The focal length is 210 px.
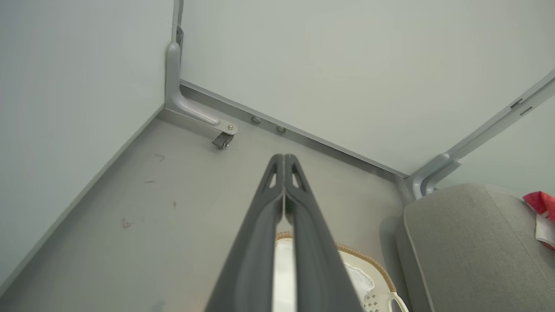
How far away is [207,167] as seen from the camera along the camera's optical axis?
23.16 inches

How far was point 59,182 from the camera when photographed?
0.294 meters

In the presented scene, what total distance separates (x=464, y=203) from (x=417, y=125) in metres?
0.288

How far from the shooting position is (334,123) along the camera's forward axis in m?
0.714

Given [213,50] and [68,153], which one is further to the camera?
[213,50]

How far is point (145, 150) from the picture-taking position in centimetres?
54.9

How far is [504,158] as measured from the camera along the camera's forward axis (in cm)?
73.1

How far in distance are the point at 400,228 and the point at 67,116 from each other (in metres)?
0.782

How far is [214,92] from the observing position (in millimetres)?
681

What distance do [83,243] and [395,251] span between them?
2.643 feet

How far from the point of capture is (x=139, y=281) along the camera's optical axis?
374 mm

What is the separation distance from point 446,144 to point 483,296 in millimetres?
497

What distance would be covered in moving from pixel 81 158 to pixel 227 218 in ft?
1.035

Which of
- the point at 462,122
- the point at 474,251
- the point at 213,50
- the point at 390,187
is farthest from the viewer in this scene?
the point at 390,187

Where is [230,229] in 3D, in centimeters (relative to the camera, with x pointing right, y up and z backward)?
(-11.3, -19.4, -50.5)

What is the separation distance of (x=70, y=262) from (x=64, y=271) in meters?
0.016

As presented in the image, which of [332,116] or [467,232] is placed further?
[332,116]

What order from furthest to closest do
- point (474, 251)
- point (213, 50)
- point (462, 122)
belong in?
1. point (462, 122)
2. point (213, 50)
3. point (474, 251)

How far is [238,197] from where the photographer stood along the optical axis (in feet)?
1.866

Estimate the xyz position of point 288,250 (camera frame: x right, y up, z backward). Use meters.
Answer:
(0.019, -0.191, -0.394)

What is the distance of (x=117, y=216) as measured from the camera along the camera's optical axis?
42.8 cm

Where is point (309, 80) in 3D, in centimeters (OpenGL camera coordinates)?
(9.4, 20.0, -61.9)
